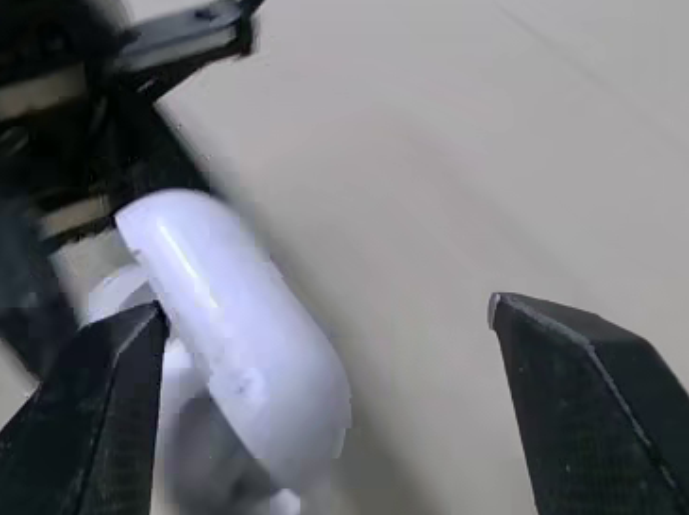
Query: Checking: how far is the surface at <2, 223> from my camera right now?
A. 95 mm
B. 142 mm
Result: B
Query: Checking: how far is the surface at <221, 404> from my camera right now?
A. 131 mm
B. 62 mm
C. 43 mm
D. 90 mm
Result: D
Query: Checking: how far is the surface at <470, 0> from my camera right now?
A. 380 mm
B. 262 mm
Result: A
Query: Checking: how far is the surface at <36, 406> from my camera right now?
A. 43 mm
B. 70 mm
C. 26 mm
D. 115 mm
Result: B
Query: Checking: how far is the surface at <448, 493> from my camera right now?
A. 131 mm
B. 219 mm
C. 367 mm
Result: B
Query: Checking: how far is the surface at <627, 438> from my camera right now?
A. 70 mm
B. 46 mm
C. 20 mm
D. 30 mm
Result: A
